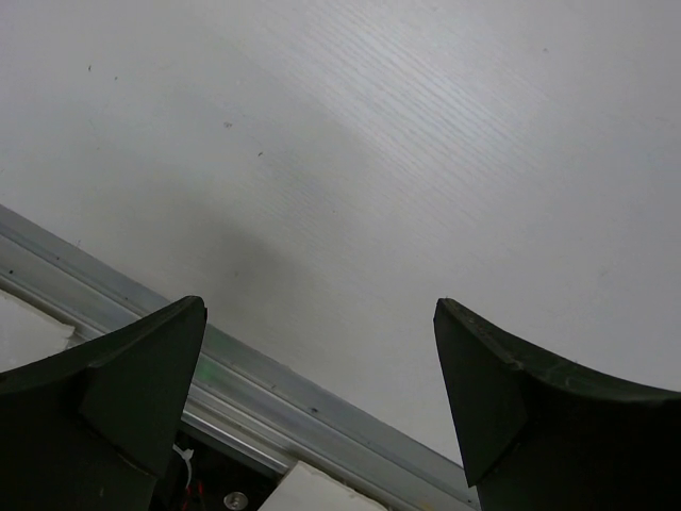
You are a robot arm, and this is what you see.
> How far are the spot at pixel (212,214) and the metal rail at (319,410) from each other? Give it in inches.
around 7.2 inches
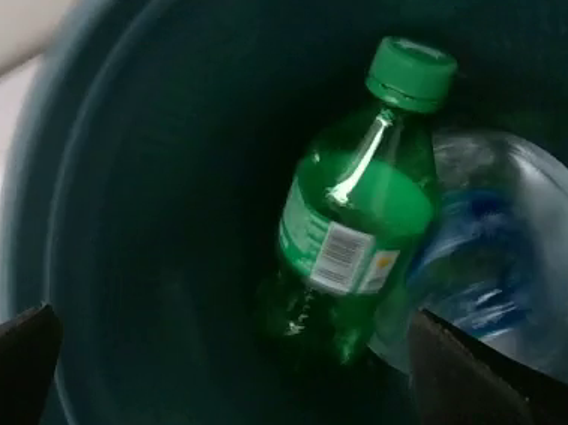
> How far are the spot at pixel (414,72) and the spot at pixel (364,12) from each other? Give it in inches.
around 1.3 inches
